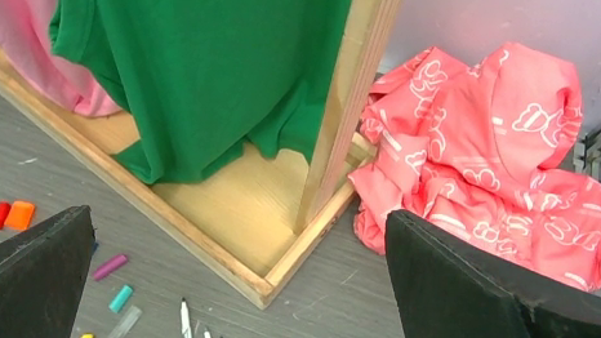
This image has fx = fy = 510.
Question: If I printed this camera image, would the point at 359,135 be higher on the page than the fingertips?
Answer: Yes.

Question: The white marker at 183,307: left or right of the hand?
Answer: Confirmed: left.

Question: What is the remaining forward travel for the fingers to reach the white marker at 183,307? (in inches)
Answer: Looks like 6.0 in.

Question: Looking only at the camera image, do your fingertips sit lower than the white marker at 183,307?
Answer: No.

